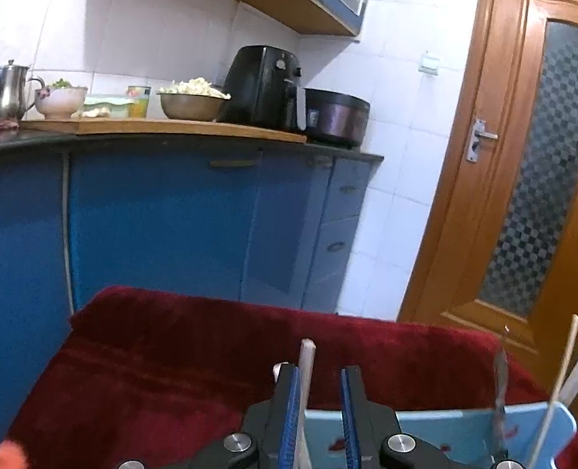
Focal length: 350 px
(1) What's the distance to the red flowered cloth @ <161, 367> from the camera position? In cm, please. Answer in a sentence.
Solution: In camera coordinates, the red flowered cloth @ <161, 367> has a depth of 29.8 cm.
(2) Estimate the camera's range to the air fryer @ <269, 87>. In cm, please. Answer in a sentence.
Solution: The z-distance from the camera to the air fryer @ <269, 87> is 103.2 cm.
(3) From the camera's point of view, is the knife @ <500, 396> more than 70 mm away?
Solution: yes
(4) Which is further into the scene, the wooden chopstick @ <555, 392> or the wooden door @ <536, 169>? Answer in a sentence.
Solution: For the wooden chopstick @ <555, 392> versus the wooden door @ <536, 169>, the deeper object is the wooden door.
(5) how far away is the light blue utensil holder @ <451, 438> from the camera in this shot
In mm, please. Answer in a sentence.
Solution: The light blue utensil holder @ <451, 438> is at a depth of 157 mm.
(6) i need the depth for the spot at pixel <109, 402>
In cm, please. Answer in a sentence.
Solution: The spot at pixel <109, 402> is at a depth of 24.0 cm.
